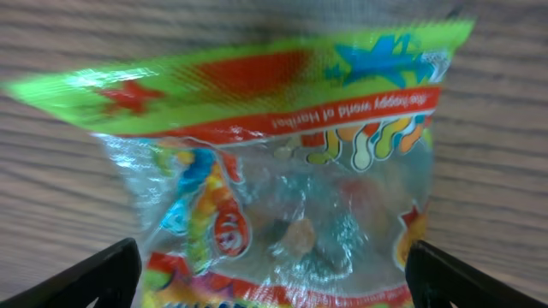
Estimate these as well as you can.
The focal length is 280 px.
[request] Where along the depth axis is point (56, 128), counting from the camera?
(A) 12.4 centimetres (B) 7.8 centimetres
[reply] A
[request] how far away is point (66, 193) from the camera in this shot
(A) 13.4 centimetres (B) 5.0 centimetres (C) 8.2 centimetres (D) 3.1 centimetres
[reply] A
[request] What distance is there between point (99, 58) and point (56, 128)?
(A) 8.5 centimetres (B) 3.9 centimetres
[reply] B
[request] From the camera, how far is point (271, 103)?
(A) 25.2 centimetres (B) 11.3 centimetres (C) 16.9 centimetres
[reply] B
